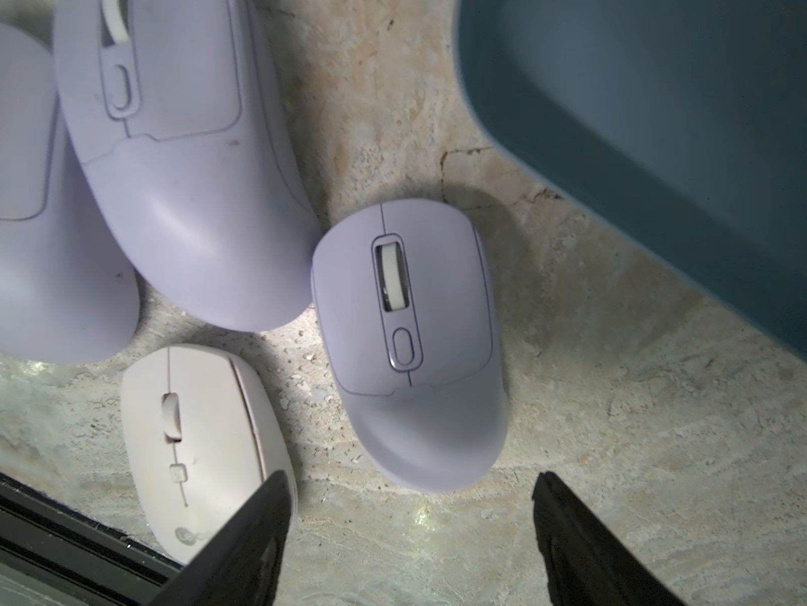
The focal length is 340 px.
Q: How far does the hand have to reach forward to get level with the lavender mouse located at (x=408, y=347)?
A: Estimated 0.025 m.
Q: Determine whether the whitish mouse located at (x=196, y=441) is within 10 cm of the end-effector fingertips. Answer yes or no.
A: yes
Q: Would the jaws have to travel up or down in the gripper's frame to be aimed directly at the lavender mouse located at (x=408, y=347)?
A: Move the gripper up.
